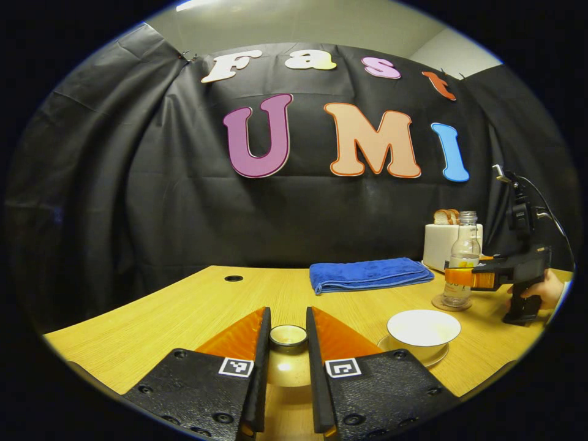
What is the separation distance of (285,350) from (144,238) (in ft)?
2.062

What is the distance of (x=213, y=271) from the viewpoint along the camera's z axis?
59.7cm

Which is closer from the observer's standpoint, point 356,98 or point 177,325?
point 177,325

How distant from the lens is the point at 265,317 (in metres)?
0.127

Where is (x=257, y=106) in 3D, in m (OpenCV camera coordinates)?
(-0.135, -0.493, 0.623)

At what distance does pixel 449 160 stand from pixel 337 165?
490mm

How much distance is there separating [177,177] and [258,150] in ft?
1.025

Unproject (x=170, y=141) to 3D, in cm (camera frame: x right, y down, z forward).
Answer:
(-45.0, -33.6, 56.2)

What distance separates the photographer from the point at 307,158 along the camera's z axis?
62.1cm

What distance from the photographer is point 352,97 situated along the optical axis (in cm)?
60.3

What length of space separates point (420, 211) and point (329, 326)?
66.2 centimetres

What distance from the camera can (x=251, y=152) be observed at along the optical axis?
619mm

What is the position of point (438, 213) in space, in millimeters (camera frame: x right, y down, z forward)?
(472, -29, 515)

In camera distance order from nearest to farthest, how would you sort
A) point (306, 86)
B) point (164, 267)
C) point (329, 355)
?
point (329, 355) → point (164, 267) → point (306, 86)

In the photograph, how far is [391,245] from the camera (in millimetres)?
620

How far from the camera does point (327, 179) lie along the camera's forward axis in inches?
24.46

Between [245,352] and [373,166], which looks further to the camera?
[373,166]

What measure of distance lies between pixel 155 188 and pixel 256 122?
0.437 meters

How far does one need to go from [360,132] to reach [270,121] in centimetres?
30.8

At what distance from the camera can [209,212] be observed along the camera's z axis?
648 millimetres

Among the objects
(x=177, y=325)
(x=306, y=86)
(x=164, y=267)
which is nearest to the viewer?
(x=177, y=325)

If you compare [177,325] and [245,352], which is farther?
[177,325]

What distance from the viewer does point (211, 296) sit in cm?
37.8
